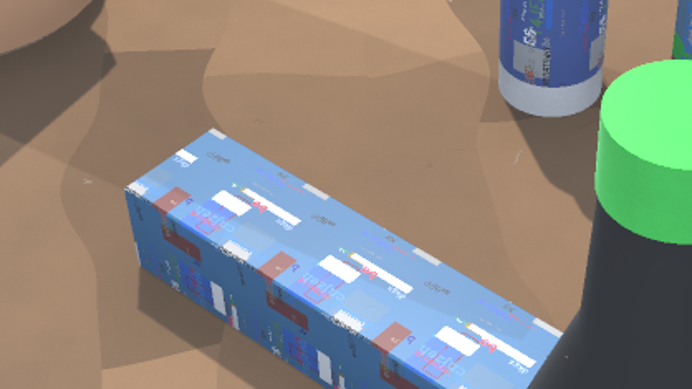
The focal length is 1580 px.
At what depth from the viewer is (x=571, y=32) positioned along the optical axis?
0.60m

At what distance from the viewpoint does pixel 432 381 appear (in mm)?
482

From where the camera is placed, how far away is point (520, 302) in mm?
557

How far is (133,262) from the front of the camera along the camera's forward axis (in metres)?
0.58

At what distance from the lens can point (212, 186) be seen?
55.3 cm
